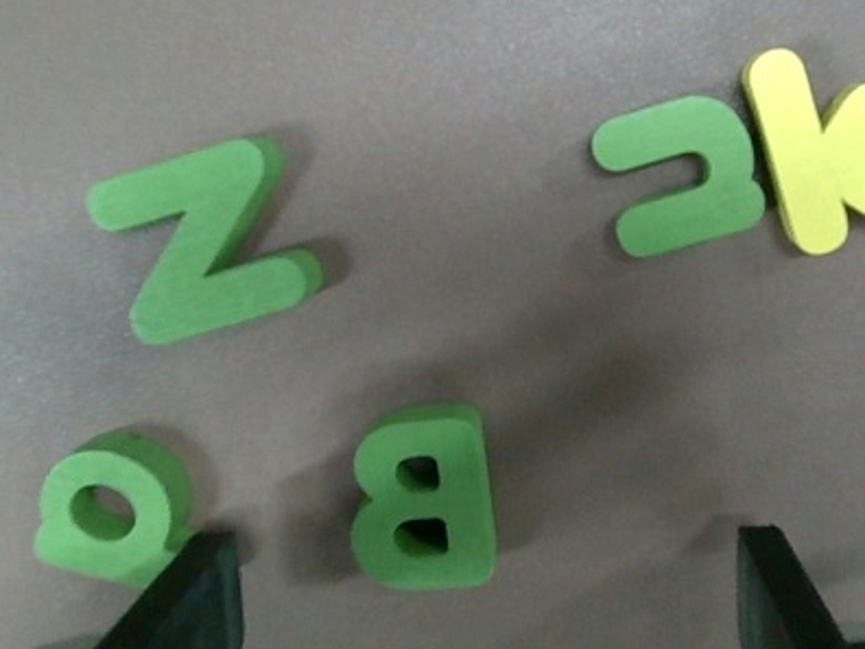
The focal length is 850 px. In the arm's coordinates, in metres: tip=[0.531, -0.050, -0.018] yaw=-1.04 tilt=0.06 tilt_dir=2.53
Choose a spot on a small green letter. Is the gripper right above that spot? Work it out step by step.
Small green letter: at (422, 527)
Going straight down, the gripper lands at: (490, 542)
Offset right in the picture ≈ -0.011 m
Offset up in the picture ≈ 0.009 m
Picture right, in the arm's axes = (cos(yaw), sin(yaw)) = (cos(-1.04), sin(-1.04)) = (0.506, -0.862)
Picture up, in the arm's axes = (-sin(yaw), cos(yaw)) = (0.862, 0.506)
Move = offset right × picture right + offset up × picture up = -0.011 × (0.506, -0.862) + 0.009 × (0.862, 0.506) = (0.002, 0.014) m
Goal = tip + move = (0.531, -0.050) + (0.002, 0.014) = (0.533, -0.036) m
Distance to move = √(0.002² + 0.014²) = 0.014 m
Lined up (within 0.02 m)? 0.014 < 0.02, so yes
